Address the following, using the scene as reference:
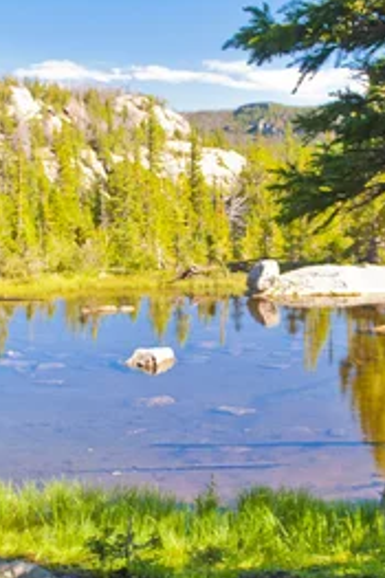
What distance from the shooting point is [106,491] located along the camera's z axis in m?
13.2

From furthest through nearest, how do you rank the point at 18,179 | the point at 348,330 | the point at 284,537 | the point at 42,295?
1. the point at 18,179
2. the point at 42,295
3. the point at 348,330
4. the point at 284,537

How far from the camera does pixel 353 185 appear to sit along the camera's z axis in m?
4.57

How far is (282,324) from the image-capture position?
38.6 m

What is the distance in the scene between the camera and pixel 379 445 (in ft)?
57.7

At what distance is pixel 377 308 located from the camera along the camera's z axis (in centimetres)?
4099

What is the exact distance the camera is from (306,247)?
62027 millimetres

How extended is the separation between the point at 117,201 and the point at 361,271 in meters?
33.1

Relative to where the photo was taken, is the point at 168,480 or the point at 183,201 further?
the point at 183,201

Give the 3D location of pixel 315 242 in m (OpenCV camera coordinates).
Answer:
(9.35, -3.47, 61.99)

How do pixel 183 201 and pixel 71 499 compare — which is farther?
pixel 183 201

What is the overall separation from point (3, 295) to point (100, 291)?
6994 mm

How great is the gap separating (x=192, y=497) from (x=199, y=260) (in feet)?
182

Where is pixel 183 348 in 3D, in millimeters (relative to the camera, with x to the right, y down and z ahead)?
(-331, 2319, 31722)

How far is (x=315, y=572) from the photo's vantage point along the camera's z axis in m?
9.31

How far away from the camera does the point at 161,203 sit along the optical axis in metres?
74.2

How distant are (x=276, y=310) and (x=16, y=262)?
2490 cm

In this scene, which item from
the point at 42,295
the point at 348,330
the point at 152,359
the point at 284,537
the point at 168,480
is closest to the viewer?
the point at 284,537

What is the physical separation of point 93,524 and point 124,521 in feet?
1.44

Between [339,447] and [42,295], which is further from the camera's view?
[42,295]

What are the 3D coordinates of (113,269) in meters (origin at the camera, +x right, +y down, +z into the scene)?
(-6.65, -1.63, 69.24)

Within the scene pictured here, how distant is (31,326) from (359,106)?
36084mm

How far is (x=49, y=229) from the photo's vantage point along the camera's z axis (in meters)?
71.4
